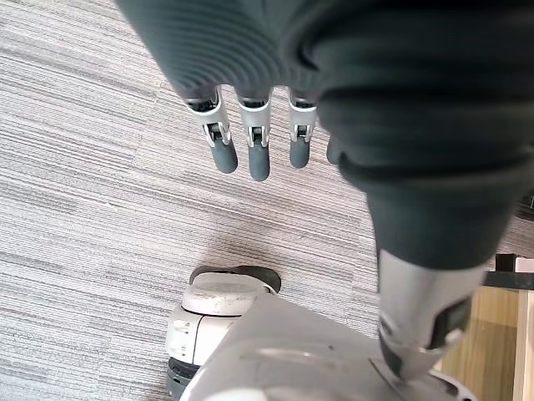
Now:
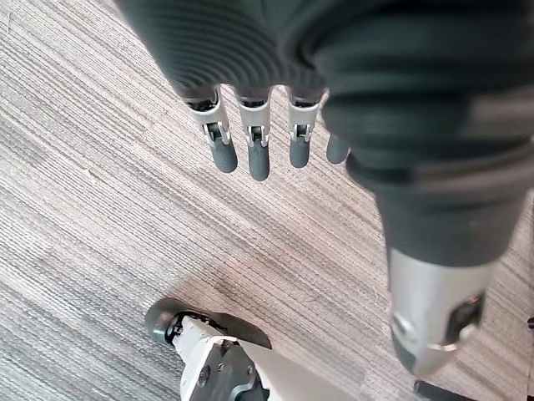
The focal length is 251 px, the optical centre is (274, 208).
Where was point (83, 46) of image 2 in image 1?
[57, 109]
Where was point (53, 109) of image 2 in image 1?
[63, 168]
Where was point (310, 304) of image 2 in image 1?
[300, 240]
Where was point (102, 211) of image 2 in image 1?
[131, 227]
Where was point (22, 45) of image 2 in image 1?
[15, 128]
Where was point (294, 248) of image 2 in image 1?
[276, 205]
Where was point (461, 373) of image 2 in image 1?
hidden
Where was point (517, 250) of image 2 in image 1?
hidden
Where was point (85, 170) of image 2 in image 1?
[106, 203]
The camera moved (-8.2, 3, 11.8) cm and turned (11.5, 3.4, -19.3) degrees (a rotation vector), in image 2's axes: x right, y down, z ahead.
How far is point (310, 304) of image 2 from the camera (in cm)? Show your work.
Match in image 1: (300, 240)
Lens distortion: small
Without the rotation = (300, 240) rotated by (-11.5, -3.4, 19.3) degrees = (265, 297)
Disparity in x = 265 − 310 = -45 px
Pixels from centre = 265 − 274 = -9 px
Depth = (focal length × move right − pixels from centre × move ahead) ÷ disparity = (251 × (-8.2) − (-9) × 11.8) ÷ (-45) = (-2058.2 − (-106.2)) ÷ (-45) = -1952 ÷ (-45) = 43.4 cm
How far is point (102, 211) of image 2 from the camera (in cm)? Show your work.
Match in image 1: (131, 227)
Lens distortion: small
Without the rotation = (131, 227) rotated by (-11.5, -3.4, 19.3) degrees = (101, 225)
Disparity in y = 225 − 211 = 14 px
Pixels from centre = 225 − 208 = 17 px
Depth = (focal length × move down − pixels from centre × move ahead) ÷ disparity = (251 × 3 − 17 × 11.8) ÷ 14 = (753 − 200.6) ÷ 14 = 552.4 ÷ 14 = 39.5 cm
